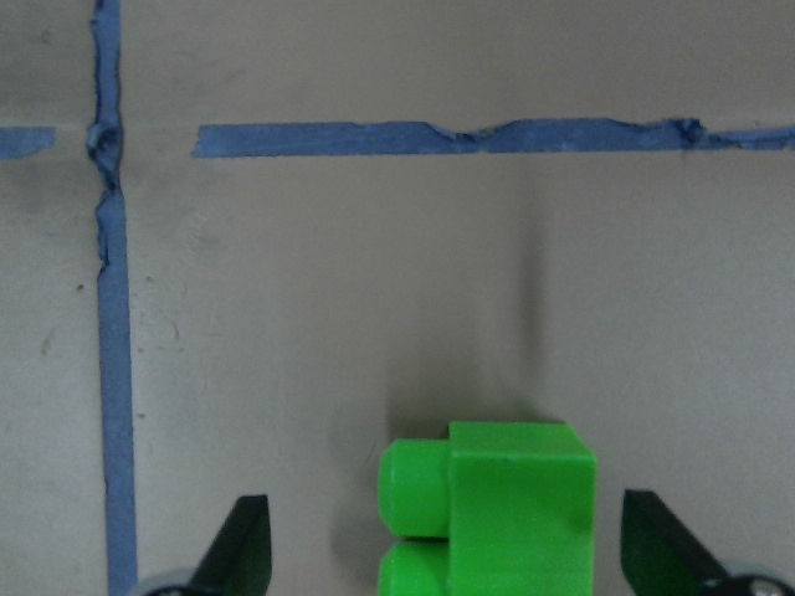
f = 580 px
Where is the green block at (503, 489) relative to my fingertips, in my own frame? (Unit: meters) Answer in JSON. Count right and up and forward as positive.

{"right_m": 0.015, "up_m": 0.008, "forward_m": -0.008}

